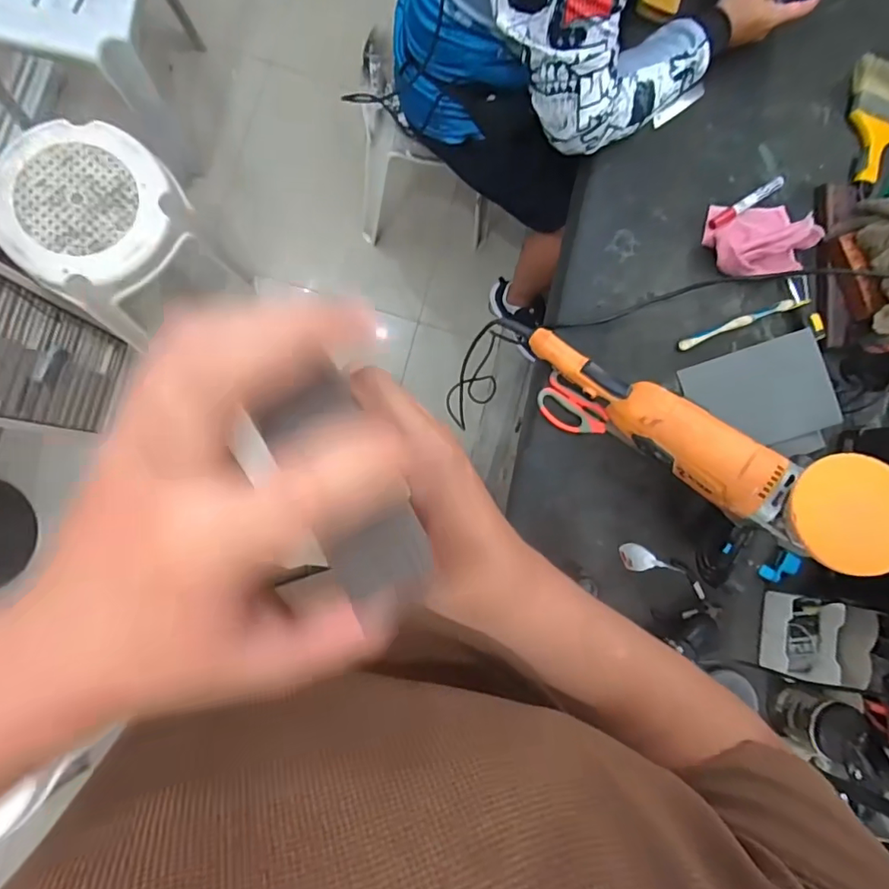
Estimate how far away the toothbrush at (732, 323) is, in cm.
75.3
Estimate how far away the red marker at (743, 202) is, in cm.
77.2
